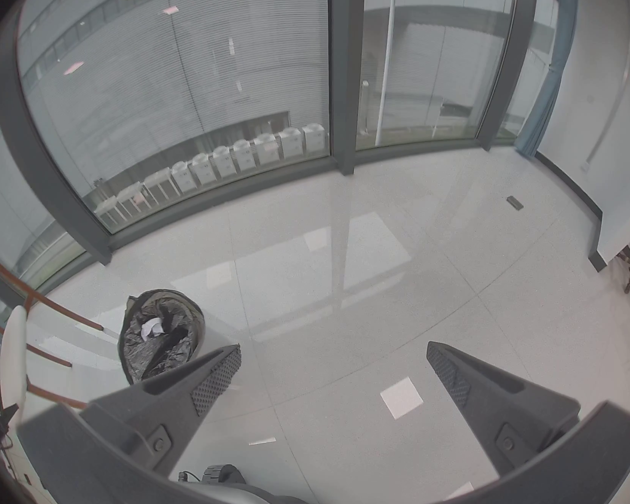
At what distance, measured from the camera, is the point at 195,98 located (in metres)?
0.63

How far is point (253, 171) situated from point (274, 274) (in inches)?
23.71

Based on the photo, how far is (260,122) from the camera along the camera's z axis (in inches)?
32.23

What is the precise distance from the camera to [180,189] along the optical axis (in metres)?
0.89

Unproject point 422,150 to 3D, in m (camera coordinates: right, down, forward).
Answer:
(0.739, -0.717, 1.161)

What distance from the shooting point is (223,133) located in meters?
0.80

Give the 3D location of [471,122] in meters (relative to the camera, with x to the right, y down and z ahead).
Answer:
(1.268, -1.078, 1.136)

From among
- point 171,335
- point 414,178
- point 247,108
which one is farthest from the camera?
point 414,178

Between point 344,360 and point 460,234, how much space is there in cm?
73.9

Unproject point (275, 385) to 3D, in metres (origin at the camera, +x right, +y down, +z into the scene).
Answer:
(-0.119, 0.379, 0.495)

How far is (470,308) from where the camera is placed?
563mm

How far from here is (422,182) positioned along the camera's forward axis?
0.99 m

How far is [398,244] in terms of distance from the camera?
0.75m

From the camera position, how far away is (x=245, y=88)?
0.68 m

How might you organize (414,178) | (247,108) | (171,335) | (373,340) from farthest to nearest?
(414,178)
(247,108)
(373,340)
(171,335)

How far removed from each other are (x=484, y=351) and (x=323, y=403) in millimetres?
541

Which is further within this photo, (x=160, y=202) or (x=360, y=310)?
(x=160, y=202)

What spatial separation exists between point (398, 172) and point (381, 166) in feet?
0.38

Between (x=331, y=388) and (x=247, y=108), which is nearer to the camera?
(x=331, y=388)

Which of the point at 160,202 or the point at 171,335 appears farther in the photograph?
the point at 160,202

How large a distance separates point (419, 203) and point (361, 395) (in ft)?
2.84

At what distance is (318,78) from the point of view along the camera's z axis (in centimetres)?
72.7

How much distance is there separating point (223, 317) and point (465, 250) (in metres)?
0.99
